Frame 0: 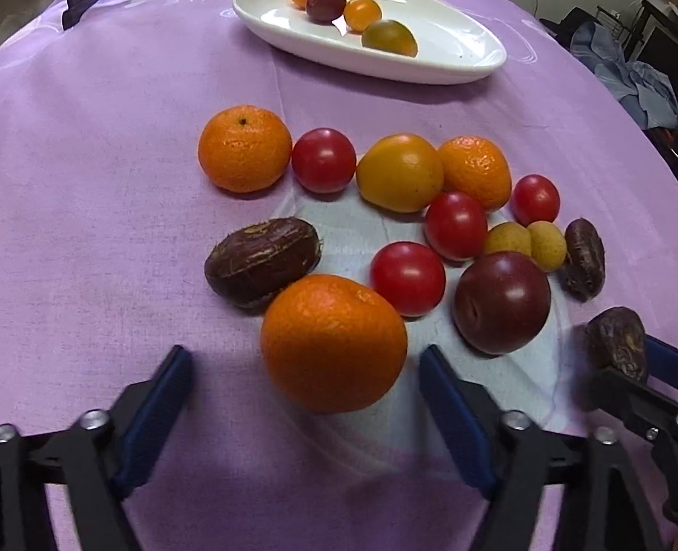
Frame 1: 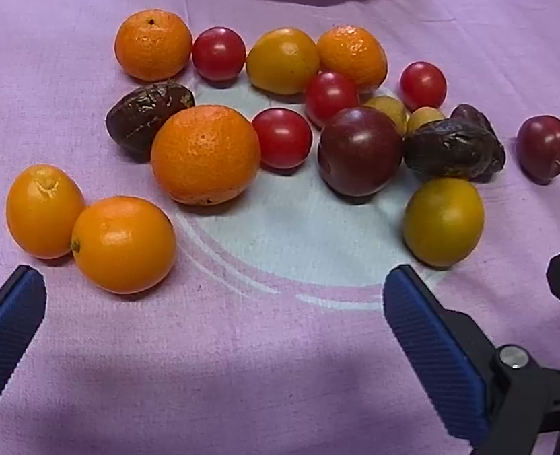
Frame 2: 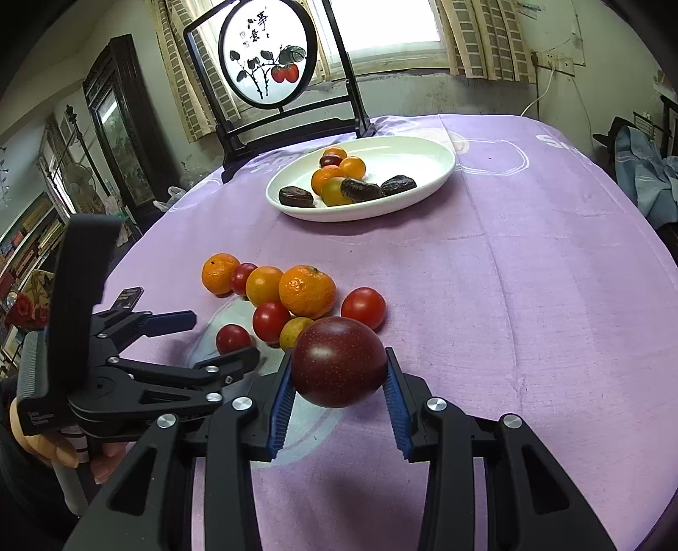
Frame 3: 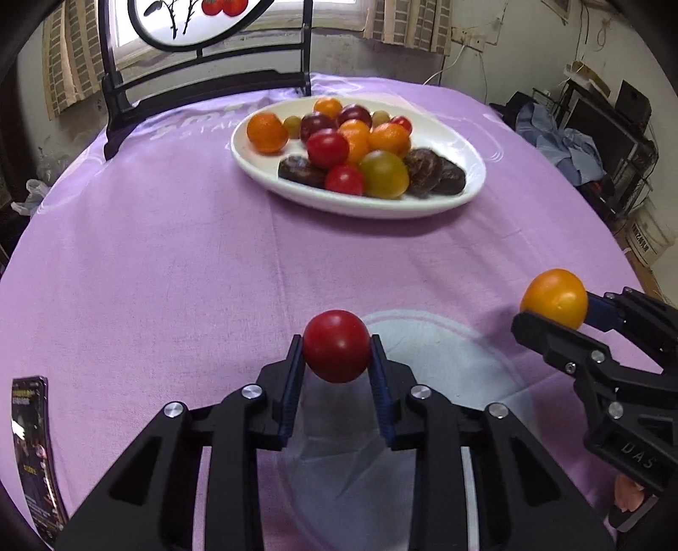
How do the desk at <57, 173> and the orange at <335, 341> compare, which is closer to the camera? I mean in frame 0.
the orange
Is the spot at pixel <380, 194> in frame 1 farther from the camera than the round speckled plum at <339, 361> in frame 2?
yes
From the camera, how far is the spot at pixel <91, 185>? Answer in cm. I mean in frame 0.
14.4 centimetres
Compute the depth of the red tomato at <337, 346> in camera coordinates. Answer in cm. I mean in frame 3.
10.5 centimetres
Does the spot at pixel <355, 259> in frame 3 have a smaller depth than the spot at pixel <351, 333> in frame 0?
no
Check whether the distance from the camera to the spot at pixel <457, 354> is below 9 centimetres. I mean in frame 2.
no
